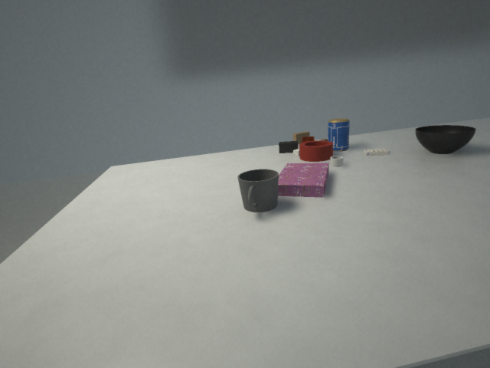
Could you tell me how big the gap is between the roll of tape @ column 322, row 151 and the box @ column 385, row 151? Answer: approximately 10 centimeters
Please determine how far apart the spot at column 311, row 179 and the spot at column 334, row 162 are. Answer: approximately 21 centimeters
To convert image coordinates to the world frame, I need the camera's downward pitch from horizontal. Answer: approximately 19°
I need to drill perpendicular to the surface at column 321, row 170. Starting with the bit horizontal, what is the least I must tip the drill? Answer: approximately 90°
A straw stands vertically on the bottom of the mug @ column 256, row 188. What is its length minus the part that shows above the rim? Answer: approximately 6 centimeters
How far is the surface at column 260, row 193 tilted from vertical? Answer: approximately 5°
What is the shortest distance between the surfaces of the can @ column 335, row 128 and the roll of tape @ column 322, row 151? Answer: approximately 4 centimeters
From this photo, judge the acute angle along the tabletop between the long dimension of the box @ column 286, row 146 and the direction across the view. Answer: approximately 10°
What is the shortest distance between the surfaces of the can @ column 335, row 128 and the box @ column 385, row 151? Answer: approximately 7 centimeters
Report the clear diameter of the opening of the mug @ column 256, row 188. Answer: approximately 8 centimeters
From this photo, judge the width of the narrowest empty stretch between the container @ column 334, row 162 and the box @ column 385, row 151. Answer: approximately 13 centimeters
